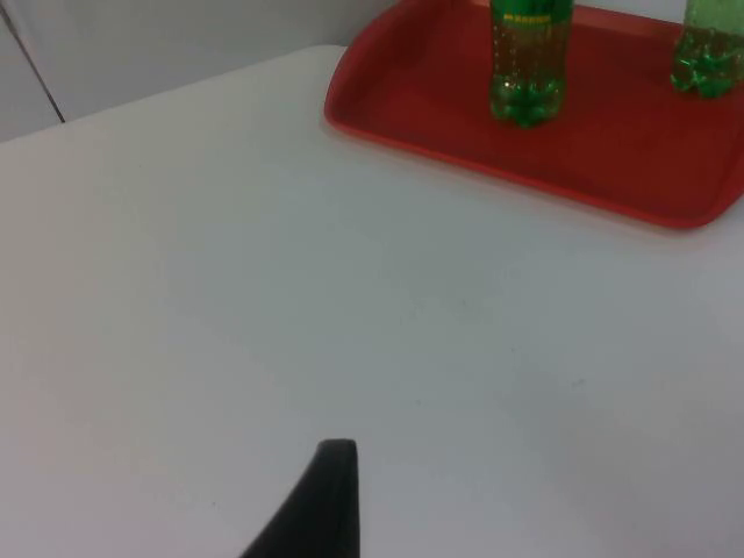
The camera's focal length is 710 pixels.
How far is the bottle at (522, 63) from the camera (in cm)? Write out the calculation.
Physical span ≈ 5.7 cm
Endpoints: (493, 63), (564, 63)
Span in pixels = 564 - 493 = 71 px
Distance = focal length · physical span / span in pixels = 710 · 5.7 / 71 = 57.0 cm
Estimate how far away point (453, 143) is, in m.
0.618
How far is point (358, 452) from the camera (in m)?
0.440
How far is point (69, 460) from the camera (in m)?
0.459
